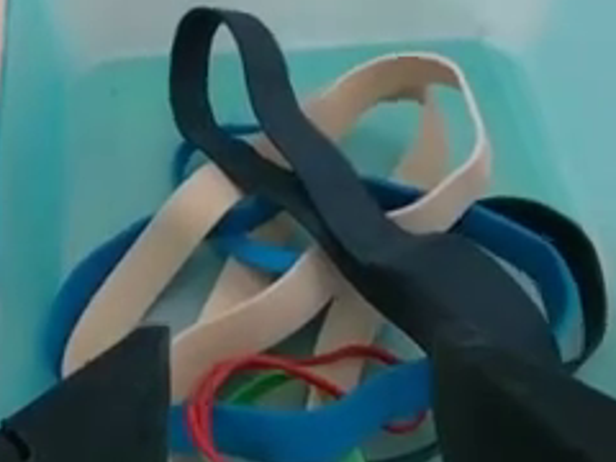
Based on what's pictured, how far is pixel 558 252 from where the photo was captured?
24.6 cm

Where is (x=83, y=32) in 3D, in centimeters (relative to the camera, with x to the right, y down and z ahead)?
(-8.1, -7.1, 29.0)

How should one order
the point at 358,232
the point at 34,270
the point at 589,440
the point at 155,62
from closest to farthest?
the point at 589,440 < the point at 358,232 < the point at 34,270 < the point at 155,62

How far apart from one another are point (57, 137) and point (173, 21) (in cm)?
6.1

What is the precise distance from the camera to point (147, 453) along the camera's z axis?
0.09 meters

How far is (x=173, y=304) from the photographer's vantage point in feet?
0.77

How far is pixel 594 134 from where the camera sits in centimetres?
27.7

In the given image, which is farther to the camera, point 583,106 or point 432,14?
point 432,14

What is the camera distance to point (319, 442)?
19.3cm

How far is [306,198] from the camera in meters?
0.20

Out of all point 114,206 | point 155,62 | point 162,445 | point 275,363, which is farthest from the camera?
point 155,62

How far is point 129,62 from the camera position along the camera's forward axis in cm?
30.3

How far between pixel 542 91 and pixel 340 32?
0.247ft

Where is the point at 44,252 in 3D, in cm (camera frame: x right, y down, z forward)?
(-8.1, 0.7, 24.8)

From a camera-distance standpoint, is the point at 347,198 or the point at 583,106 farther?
the point at 583,106

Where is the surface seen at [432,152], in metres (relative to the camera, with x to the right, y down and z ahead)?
(0.036, -0.023, 0.252)

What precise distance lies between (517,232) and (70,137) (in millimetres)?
150

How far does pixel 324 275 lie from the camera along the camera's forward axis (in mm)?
210

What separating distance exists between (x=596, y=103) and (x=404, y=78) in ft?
0.21

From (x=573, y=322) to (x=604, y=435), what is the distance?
166 mm

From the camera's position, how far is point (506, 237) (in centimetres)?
22.9
